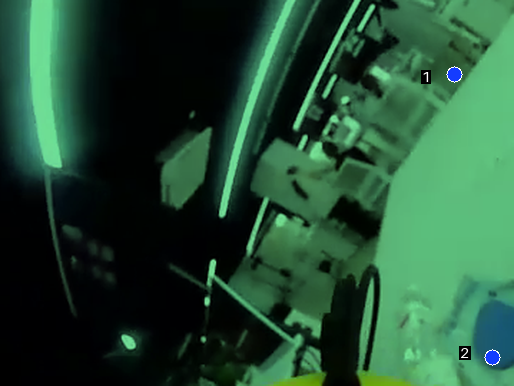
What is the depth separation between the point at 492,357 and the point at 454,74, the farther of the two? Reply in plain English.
How much farther the point at 454,74 is than the point at 492,357 from the camera: 2.10 m.
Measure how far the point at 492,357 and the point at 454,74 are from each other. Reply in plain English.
Straight-line distance, the point at 492,357 to the point at 454,74: 2.97 m.
